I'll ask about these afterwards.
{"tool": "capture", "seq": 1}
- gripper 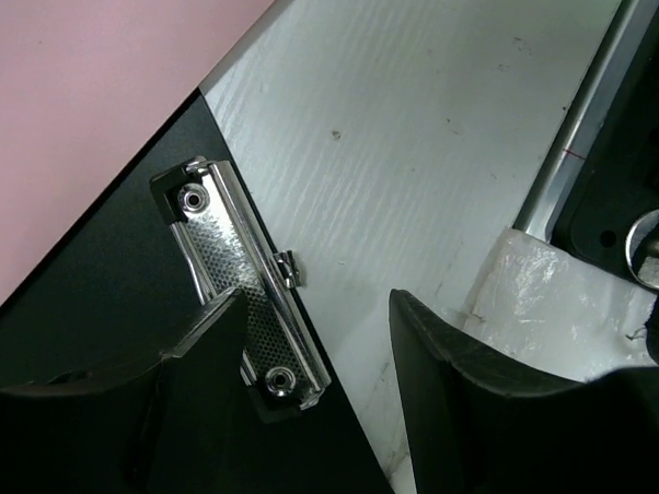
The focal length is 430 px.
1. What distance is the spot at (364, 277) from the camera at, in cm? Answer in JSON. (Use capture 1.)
{"value_cm": 15.5}
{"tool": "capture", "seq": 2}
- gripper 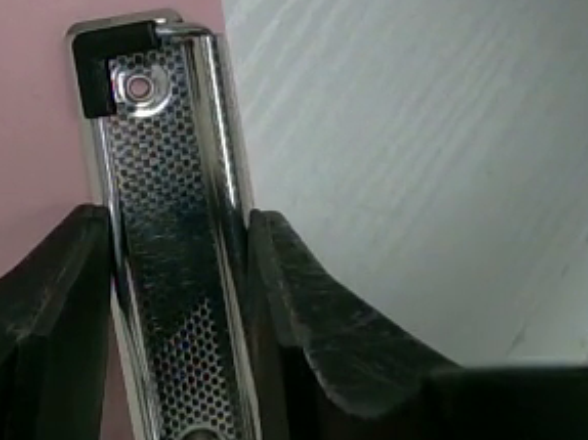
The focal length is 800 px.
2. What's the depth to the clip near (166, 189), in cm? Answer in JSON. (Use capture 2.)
{"value_cm": 14.7}
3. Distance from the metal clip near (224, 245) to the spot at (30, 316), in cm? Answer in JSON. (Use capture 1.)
{"value_cm": 7.6}
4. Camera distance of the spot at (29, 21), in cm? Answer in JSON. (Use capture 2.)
{"value_cm": 14.4}
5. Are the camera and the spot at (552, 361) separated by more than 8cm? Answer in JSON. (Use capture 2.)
{"value": true}
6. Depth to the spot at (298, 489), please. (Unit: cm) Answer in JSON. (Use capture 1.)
{"value_cm": 15.9}
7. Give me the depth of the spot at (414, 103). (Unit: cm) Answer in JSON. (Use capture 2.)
{"value_cm": 15.9}
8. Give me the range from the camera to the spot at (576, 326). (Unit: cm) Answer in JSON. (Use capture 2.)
{"value_cm": 17.0}
